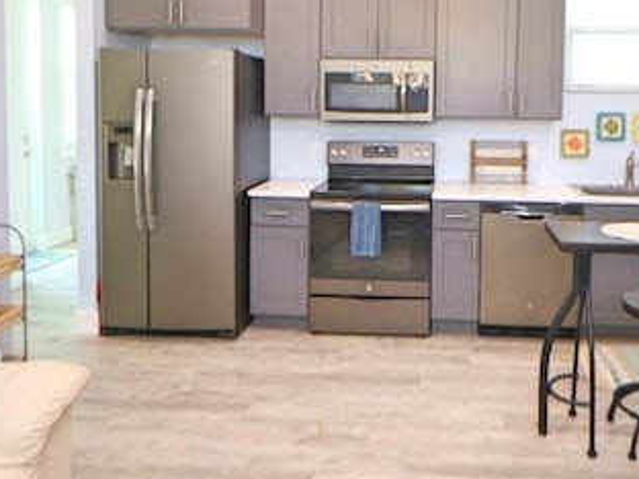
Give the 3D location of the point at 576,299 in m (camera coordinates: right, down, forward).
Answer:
(1.11, 0.26, 3.14)

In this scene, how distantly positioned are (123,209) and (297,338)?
4.17ft

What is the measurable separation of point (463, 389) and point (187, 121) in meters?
2.14

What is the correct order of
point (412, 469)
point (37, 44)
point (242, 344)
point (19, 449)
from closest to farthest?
point (19, 449)
point (412, 469)
point (242, 344)
point (37, 44)

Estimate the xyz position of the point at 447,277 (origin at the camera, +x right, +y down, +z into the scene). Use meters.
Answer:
(0.78, 0.22, 4.44)

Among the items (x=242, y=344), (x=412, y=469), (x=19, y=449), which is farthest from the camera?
(x=242, y=344)

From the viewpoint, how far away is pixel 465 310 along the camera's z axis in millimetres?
4455

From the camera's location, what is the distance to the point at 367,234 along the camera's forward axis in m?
4.37

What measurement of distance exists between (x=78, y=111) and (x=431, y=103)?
6.97 ft

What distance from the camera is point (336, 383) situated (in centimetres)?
382

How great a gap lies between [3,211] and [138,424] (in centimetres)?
118

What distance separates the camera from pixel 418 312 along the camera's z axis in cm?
448

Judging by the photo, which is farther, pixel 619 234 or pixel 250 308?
pixel 250 308

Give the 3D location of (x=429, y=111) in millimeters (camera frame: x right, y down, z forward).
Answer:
(691, -803, 4568)

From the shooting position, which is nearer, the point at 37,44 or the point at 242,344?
the point at 242,344

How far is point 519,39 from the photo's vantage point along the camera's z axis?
4.44 m

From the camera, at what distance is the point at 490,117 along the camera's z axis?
15.0ft

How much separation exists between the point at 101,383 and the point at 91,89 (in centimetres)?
174

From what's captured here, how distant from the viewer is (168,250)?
4.48 metres

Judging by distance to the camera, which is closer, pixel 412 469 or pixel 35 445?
pixel 35 445

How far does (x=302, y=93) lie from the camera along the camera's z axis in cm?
471

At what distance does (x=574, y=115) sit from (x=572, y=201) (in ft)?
2.73

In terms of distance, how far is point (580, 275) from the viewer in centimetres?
302
